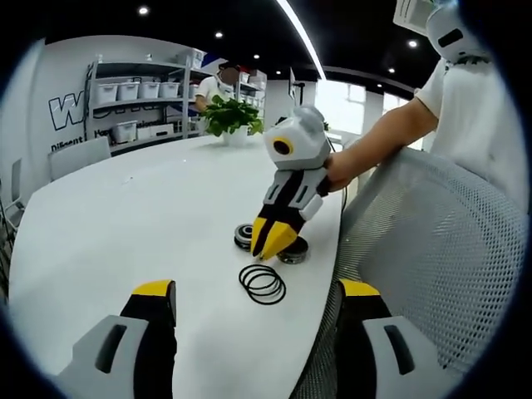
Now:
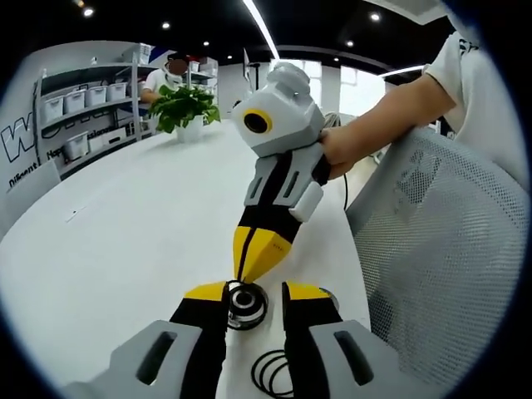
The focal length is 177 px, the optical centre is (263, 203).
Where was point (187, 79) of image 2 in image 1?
[236, 89]
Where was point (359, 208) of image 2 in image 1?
[351, 210]
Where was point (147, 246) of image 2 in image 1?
[193, 207]
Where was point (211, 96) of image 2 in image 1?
[257, 110]
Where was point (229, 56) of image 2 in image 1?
[278, 72]
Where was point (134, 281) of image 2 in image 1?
[179, 223]
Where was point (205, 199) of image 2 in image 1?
[240, 188]
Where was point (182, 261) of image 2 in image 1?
[217, 218]
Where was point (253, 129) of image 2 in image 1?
moved
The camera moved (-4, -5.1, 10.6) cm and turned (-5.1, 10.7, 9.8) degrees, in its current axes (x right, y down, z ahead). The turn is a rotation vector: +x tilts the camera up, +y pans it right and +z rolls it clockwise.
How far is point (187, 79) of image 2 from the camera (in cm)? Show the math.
Match in image 1: (236, 89)
Lens distortion: too large to triangulate
Estimated depth ≈ 259.9 cm
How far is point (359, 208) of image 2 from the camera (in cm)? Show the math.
Match in image 1: (351, 210)
Lens distortion: too large to triangulate
Estimated depth ≈ 26.9 cm
